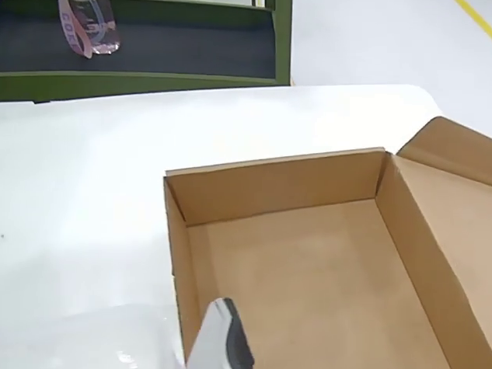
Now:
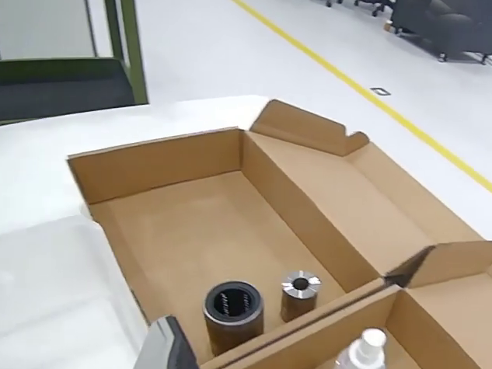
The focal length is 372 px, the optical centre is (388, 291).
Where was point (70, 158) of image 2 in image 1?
[168, 175]
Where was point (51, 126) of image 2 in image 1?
[171, 102]
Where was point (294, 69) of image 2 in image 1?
[451, 31]
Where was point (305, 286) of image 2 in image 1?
out of view
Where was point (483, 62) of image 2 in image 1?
out of view
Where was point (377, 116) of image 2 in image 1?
out of view
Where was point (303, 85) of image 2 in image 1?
[456, 51]
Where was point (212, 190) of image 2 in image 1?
[333, 225]
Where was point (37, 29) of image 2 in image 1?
out of view
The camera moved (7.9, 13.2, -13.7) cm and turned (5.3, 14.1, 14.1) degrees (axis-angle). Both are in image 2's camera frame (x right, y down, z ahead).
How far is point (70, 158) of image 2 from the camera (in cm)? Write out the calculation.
Same point in image 1: (168, 175)
Lens distortion: too large to triangulate
Depth ≈ 39.4 cm
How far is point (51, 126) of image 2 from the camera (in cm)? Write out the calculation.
Same point in image 1: (171, 102)
Lens distortion: too large to triangulate
Depth ≈ 51.8 cm
